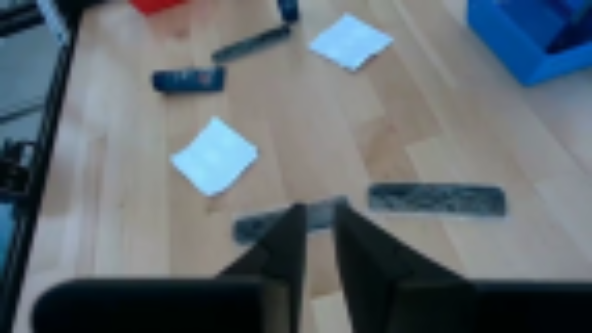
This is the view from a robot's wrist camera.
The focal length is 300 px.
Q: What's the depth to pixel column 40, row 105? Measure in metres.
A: 0.499 m or so.
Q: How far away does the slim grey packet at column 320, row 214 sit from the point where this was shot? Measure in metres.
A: Approximately 0.316 m.
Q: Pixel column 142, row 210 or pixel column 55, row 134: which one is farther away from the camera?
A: My answer is pixel column 55, row 134.
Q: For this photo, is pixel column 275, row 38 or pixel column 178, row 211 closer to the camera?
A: Pixel column 178, row 211, I think.
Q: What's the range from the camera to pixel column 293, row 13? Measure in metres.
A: The camera is 0.458 m from pixel column 293, row 13.
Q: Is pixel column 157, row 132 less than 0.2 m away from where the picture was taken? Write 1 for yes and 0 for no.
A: 0
